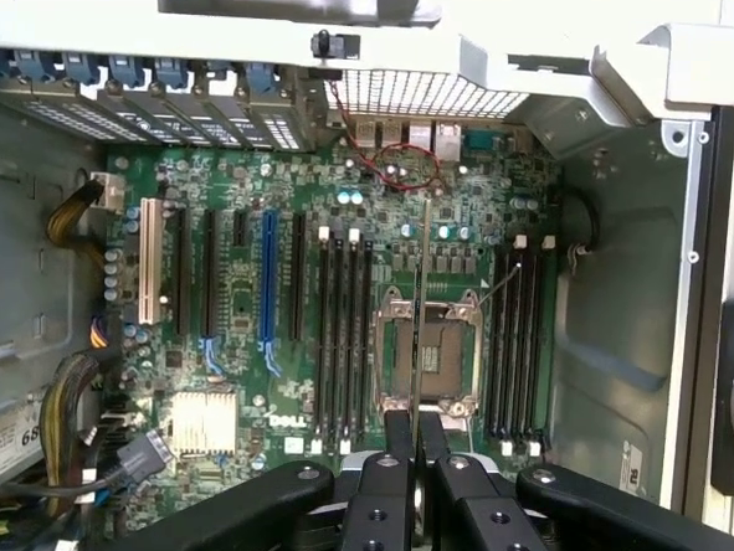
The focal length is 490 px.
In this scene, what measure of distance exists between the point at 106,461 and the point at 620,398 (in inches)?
13.06

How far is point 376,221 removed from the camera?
349mm

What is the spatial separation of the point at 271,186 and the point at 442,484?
0.923 ft

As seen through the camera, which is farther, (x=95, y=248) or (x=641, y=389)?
(x=95, y=248)

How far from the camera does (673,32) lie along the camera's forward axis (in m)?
0.20

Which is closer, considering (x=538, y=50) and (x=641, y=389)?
(x=538, y=50)

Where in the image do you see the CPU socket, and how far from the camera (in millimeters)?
(432, 353), 355 millimeters

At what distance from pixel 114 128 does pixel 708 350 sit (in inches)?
13.41

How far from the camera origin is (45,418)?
269 mm

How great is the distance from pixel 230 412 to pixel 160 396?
5.3 cm

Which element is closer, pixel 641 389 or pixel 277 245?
pixel 641 389

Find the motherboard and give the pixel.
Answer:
(241, 329)

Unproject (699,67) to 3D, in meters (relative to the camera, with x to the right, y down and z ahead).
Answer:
(0.137, -0.086, 0.199)

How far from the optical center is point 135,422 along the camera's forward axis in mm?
351

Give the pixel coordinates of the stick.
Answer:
(417, 317)

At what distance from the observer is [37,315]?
28.9 cm

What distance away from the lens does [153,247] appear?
13.28 inches

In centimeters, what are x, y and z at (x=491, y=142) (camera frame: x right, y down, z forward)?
(8.8, -9.5, 34.7)

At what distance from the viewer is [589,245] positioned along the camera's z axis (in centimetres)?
31.1

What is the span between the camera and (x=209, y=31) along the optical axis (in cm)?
19.5
